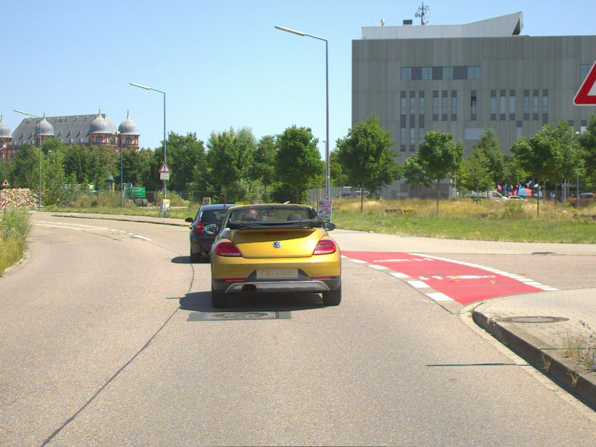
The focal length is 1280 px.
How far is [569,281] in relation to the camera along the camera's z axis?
21867 mm

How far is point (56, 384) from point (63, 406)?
1.09 metres

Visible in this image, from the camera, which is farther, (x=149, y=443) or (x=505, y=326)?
(x=505, y=326)

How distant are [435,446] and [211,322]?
25.7ft

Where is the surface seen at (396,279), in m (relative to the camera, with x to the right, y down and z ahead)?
(1.74, 0.98, 22.57)

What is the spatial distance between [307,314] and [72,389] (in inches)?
256

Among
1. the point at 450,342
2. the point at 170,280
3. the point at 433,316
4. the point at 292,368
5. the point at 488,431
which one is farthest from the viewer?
the point at 170,280

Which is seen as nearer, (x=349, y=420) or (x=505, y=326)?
(x=349, y=420)

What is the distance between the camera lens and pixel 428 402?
936 centimetres

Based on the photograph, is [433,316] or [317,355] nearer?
[317,355]

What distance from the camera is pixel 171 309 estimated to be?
56.3 ft

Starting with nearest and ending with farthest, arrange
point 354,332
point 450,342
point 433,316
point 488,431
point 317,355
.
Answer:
1. point 488,431
2. point 317,355
3. point 450,342
4. point 354,332
5. point 433,316

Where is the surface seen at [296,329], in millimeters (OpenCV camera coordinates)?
(-19, 1180, 14332)

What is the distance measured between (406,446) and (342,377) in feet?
9.67

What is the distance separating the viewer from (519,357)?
1180 cm

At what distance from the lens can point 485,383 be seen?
1023cm

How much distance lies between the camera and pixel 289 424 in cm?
850

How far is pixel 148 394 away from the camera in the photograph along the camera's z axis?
384 inches

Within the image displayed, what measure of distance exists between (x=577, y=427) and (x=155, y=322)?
25.5 ft

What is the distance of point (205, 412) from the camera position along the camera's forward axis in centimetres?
883

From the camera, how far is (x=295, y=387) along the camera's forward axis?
10.0 m

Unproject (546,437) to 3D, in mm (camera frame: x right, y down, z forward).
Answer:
(1558, 1332, 8005)

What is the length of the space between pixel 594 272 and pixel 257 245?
935 cm
